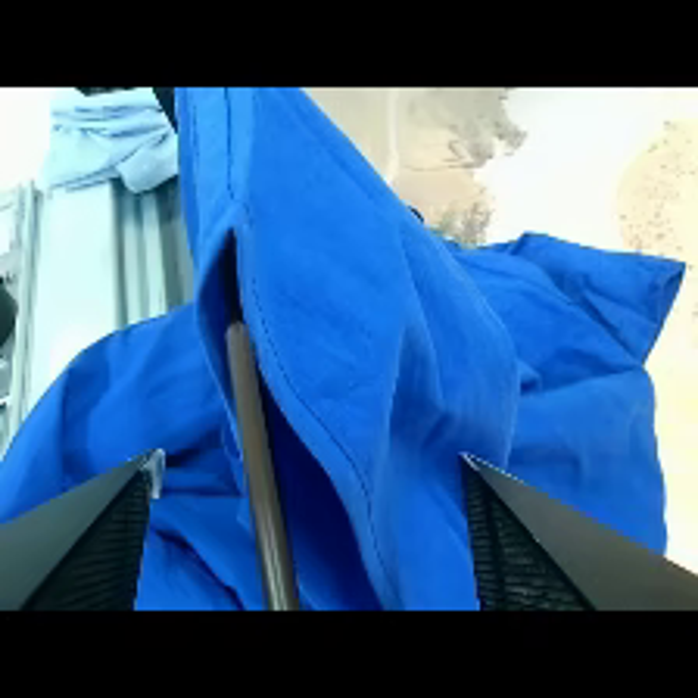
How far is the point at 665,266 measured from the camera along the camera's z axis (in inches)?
17.68

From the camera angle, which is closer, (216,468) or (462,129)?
(216,468)

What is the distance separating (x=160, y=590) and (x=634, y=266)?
355 mm

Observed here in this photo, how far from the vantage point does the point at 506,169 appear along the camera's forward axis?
57.7 cm

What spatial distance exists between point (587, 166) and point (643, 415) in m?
0.257

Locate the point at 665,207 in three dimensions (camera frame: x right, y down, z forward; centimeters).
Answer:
(25.5, -12.6, 50.6)

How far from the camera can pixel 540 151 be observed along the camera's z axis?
57.8 centimetres

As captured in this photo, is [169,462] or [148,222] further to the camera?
[148,222]

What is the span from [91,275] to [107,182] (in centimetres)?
13.6

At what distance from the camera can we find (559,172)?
1.827 feet

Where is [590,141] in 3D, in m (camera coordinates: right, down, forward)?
(0.227, -0.193, 0.568)

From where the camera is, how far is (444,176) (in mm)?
595

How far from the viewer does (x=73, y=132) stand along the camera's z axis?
0.749 m

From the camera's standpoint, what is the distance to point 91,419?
1.498ft

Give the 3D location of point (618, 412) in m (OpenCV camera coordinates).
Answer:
(0.163, 0.014, 0.371)

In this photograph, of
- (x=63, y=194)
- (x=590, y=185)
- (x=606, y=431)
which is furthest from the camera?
(x=63, y=194)

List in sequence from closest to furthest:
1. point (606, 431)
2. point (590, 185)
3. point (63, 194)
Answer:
point (606, 431), point (590, 185), point (63, 194)

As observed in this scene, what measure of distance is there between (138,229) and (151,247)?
3.6 centimetres

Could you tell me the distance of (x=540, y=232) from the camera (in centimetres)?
49.4

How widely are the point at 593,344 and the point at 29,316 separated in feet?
1.541

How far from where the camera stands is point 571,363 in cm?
40.9

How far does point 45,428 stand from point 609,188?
432 millimetres
